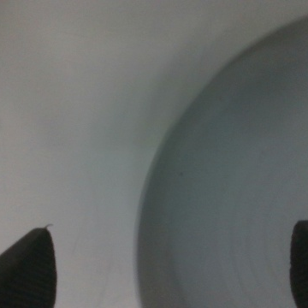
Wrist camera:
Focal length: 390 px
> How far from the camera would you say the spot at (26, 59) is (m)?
0.15 m
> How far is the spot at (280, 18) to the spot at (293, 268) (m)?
0.10 m
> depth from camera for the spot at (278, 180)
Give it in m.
0.17 m
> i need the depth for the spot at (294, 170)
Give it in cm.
17 cm
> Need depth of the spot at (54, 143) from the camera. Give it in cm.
16 cm
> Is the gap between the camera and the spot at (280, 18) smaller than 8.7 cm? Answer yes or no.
no
